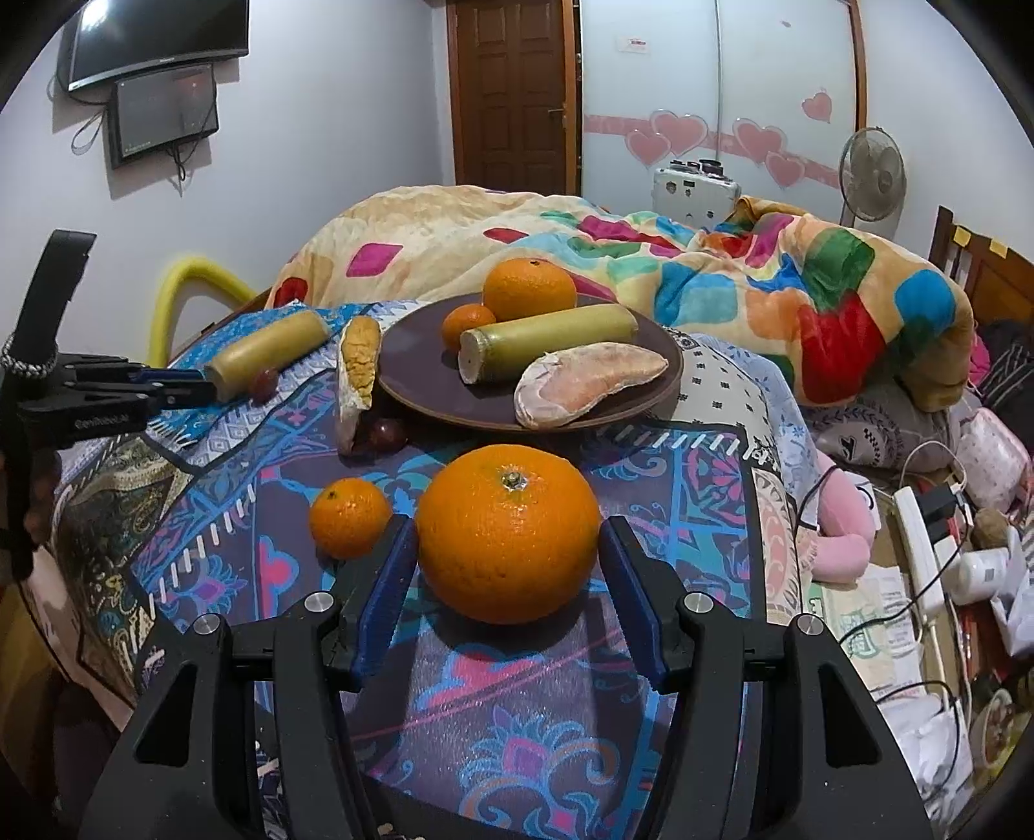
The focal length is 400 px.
(1) width of the large orange located at (508, 523) more than 3.3 cm?
Solution: Yes.
(2) The dark round plate located at (418, 375) remains still. In the picture, must the large orange located at (508, 523) travel down or up to get to it?
Solution: Up.
(3) does moving the dark round plate located at (418, 375) to the large orange located at (508, 523) mean bringing it closer to the camera or farther from the camera?
Solution: Closer.
(4) quick depth q: does the dark round fruit located at (386, 435) need to go farther from the cam or closer to the cam to get to the large orange located at (508, 523)?
Solution: Closer.
